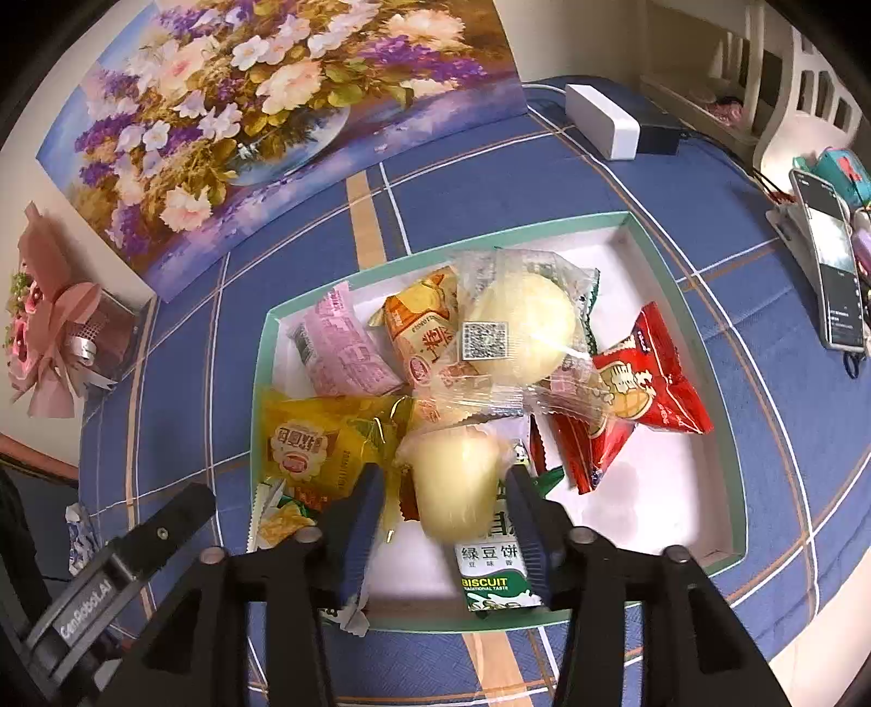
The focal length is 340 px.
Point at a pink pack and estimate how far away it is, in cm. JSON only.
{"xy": [341, 348], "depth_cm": 19.7}
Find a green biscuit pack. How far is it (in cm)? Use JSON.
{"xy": [496, 571], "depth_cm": 13.3}
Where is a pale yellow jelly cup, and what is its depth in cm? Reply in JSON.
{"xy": [455, 490], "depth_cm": 10.3}
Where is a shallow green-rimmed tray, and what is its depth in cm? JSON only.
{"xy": [654, 261], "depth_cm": 17.5}
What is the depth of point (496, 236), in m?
0.206
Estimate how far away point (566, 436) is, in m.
0.164
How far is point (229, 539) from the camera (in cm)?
22.1
